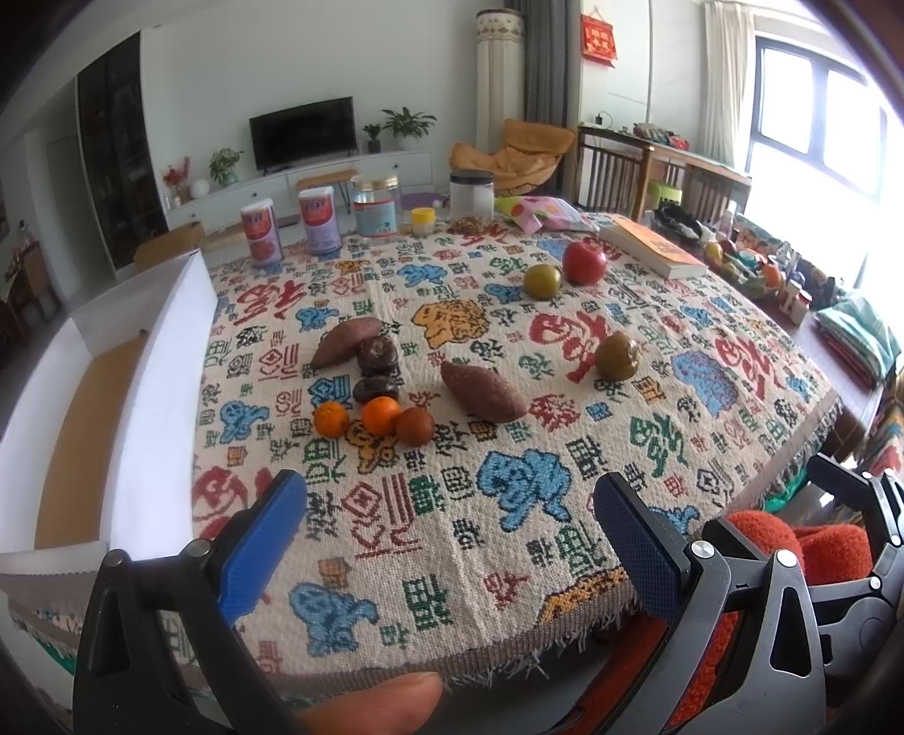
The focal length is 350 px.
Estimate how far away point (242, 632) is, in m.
0.16
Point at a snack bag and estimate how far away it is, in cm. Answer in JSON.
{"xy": [531, 212], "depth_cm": 61.1}
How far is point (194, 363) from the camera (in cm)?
33.9
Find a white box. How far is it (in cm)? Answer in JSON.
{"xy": [164, 455], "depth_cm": 21.7}
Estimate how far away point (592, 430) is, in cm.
29.6
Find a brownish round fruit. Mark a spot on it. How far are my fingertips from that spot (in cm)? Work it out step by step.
Where the fingertips would meet: at (447, 465), depth: about 13.1 cm
Brownish round fruit: at (416, 424), depth: about 27.6 cm
Ahead = object depth - fingertip depth = 27.6 - 13.1 = 14.5 cm
Right of the fingertips: about -2.5 cm
Down from the fingertips: about 0.5 cm
Distance = sqrt(ahead^2 + right^2 + down^2) = sqrt(14.5^2 + (-2.5)^2 + 0.5^2) = 14.7 cm
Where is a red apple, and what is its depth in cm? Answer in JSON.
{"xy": [585, 259], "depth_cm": 46.0}
